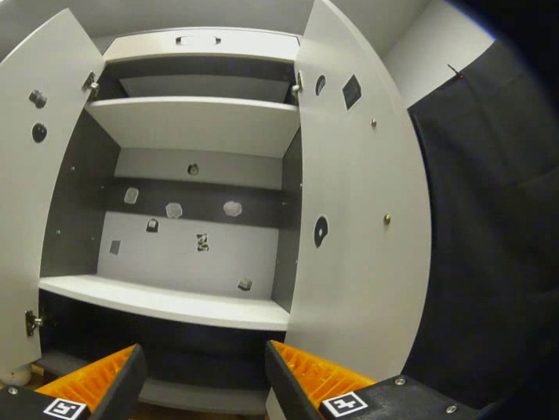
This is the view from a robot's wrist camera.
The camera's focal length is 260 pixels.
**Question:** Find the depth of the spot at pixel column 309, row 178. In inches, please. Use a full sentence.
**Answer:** The spot at pixel column 309, row 178 lies at roughly 15.6in from the camera.

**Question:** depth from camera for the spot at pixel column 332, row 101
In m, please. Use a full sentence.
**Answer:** Measured from the camera, the spot at pixel column 332, row 101 is 0.307m away.

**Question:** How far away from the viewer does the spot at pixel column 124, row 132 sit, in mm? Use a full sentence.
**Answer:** The spot at pixel column 124, row 132 has a depth from the camera of 539mm.

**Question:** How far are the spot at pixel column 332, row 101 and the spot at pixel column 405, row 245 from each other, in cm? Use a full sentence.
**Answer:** The distance separating the spot at pixel column 332, row 101 and the spot at pixel column 405, row 245 is roughly 24.0cm.

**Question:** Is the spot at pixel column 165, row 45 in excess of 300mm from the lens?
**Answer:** Yes.

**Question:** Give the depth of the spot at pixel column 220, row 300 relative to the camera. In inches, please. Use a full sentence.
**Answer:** The camera sees the spot at pixel column 220, row 300 at a depth of 20.7in.

